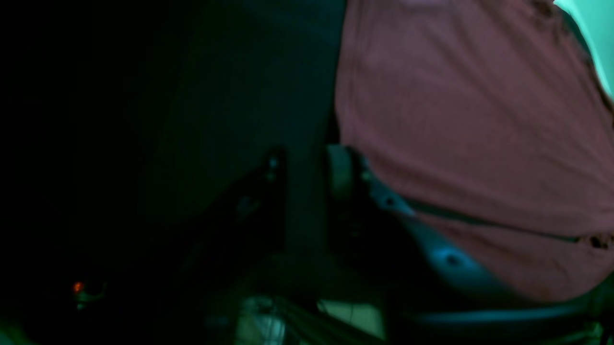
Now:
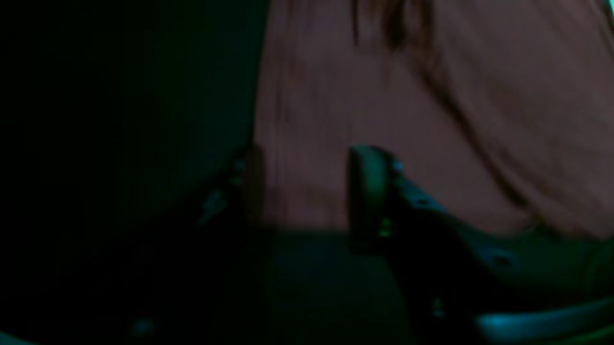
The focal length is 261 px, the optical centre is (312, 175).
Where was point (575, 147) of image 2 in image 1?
[566, 167]
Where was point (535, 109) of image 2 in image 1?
[531, 131]
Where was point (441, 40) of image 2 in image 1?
[459, 72]
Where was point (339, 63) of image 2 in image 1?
[393, 73]
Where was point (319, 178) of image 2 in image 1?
[382, 146]
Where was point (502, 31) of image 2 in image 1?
[500, 74]
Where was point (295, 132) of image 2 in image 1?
[366, 111]
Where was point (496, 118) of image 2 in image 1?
[503, 132]
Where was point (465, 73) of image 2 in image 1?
[478, 96]
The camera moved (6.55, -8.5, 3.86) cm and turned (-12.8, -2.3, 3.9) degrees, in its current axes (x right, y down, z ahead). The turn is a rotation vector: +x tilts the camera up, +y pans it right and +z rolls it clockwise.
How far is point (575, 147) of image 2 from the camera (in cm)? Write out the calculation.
In image 1: (566, 167)
Lens distortion: small
With the camera's turn undone = (566, 167) rotated by (12.8, 2.3, -3.9) degrees = (595, 86)
Disparity in y = 86 - 147 = -61 px
Pixels from centre = 86 - 175 = -89 px
Depth = (focal length * move down - pixels from centre * move ahead) / disparity = (261 * (-8.5) - (-89) * 3.86) / (-61) = (-2218.5 - (-343.54)) / (-61) = -1874.96 / (-61) = 30.7 cm
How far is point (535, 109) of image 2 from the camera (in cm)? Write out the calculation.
In image 1: (531, 131)
Lens distortion: small
With the camera's turn undone = (531, 131) rotated by (12.8, 2.3, -3.9) degrees = (561, 47)
Disparity in y = 47 - 109 = -62 px
Pixels from centre = 47 - 175 = -128 px
Depth = (focal length * move down - pixels from centre * move ahead) / disparity = (261 * (-8.5) - (-128) * 3.86) / (-62) = (-2218.5 - (-494.08)) / (-62) = -1724.42 / (-62) = 27.8 cm
